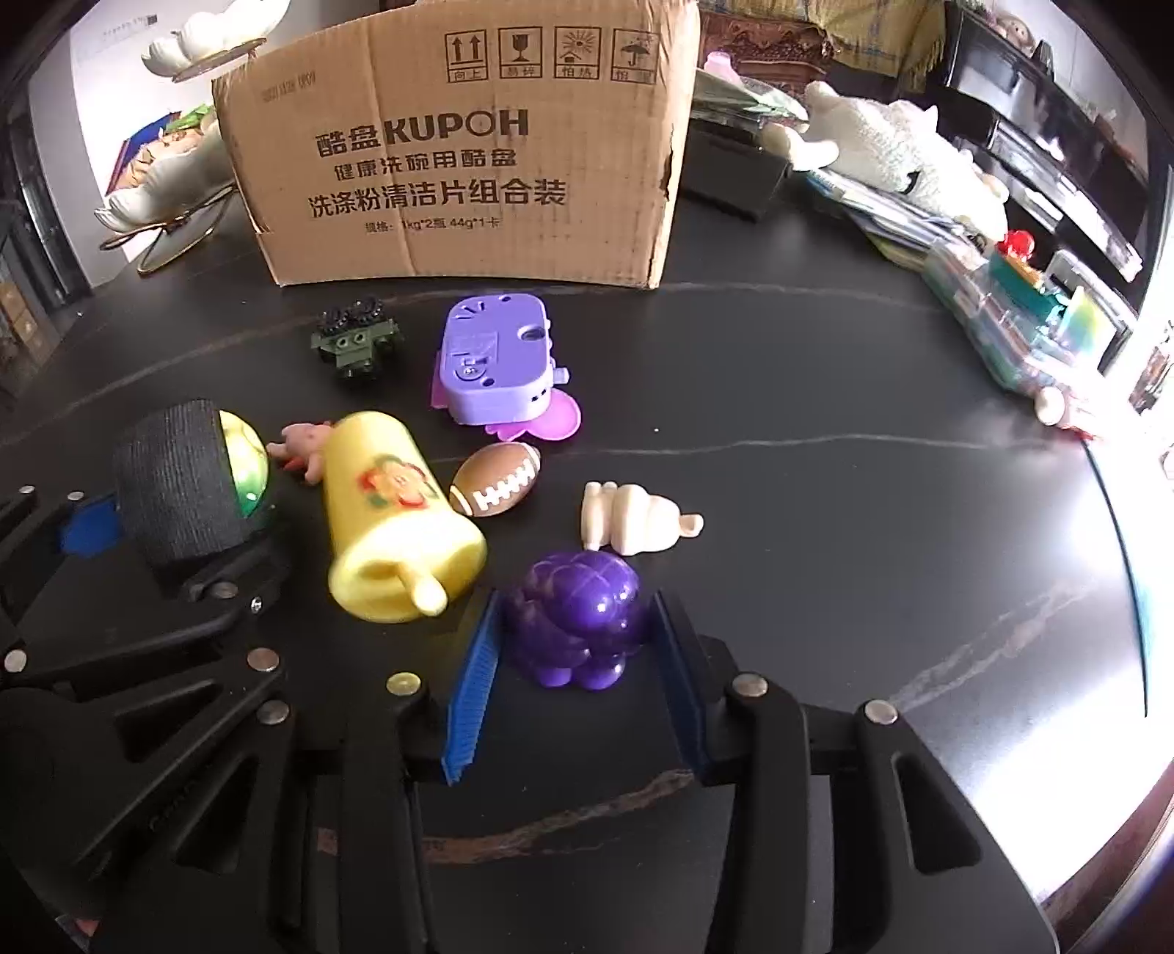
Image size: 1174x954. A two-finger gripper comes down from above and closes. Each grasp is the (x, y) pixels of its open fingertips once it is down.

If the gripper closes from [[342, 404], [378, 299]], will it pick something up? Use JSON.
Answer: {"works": false, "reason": "blocked"}

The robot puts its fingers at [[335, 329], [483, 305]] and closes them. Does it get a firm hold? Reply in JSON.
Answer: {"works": false, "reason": "slips"}

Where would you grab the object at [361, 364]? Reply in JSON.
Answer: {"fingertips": [[304, 353], [422, 367]]}

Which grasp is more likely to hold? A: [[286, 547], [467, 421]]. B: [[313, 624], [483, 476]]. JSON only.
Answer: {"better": "B", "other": "blocked"}

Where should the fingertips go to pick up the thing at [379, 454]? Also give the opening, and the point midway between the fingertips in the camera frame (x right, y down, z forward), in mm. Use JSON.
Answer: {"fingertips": [[323, 561], [442, 451]], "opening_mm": 55, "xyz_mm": [-62, 9, 137]}

